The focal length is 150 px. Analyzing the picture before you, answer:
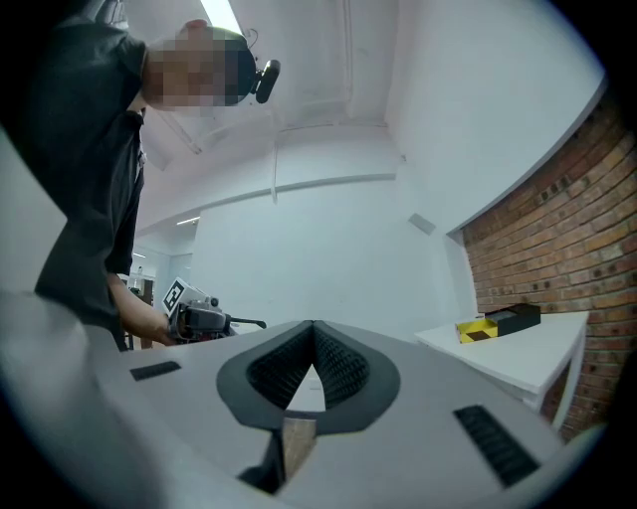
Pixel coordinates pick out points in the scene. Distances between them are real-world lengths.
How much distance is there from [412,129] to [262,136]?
6.411ft

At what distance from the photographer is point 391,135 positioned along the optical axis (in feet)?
4.97

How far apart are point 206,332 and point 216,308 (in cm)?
9.4

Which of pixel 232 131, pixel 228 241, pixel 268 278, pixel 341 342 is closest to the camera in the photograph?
pixel 341 342

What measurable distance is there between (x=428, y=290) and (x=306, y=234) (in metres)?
1.15

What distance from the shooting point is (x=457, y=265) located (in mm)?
913

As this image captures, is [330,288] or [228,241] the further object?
[228,241]

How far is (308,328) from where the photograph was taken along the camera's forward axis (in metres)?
0.10

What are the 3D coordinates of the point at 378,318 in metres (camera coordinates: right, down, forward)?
(0.468, 0.532, 1.042)

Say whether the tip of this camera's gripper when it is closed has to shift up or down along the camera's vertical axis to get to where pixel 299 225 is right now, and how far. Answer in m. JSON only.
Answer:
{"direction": "up", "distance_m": 0.274}

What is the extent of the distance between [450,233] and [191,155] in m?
3.96

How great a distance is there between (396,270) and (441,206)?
0.65m

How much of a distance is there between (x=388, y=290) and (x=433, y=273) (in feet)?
1.43

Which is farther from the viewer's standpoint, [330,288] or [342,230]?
[342,230]

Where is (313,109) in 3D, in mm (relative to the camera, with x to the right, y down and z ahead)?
(-62, -1952, 1648)

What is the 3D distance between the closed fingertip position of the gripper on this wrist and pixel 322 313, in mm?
1094

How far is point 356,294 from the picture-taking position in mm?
1120

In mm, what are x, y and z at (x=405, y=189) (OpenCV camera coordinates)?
(817, -557, 1223)

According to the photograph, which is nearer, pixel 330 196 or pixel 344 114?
pixel 330 196

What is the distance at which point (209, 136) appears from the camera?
1.88 m

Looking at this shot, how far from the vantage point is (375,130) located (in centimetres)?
158.9

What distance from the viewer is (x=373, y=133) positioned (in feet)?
5.17

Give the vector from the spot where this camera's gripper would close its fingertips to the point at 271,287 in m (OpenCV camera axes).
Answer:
(-0.381, 0.271, 1.101)

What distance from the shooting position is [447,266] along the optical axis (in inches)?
37.29

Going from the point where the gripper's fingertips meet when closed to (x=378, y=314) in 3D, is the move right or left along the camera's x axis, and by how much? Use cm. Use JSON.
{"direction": "right", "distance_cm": 47.7}

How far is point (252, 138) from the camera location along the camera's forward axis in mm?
1850

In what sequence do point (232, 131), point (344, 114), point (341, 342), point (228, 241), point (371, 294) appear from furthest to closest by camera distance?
point (232, 131) → point (344, 114) → point (228, 241) → point (371, 294) → point (341, 342)
